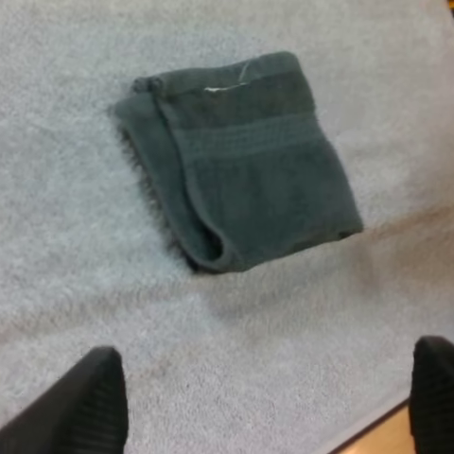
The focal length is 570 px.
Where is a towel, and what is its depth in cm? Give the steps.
Location: (243, 165)
Endpoints: (199, 68), (277, 257)
Apparent size = sqrt((277 - 199)^2 + (257 - 68)^2) = 204 px
True size: about 14.6 cm
Depth = focal length * true size / apparent size = 570 * 14.6 / 204 = 40.8 cm
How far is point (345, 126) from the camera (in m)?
0.493
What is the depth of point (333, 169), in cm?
45.0
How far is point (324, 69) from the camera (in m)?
0.500
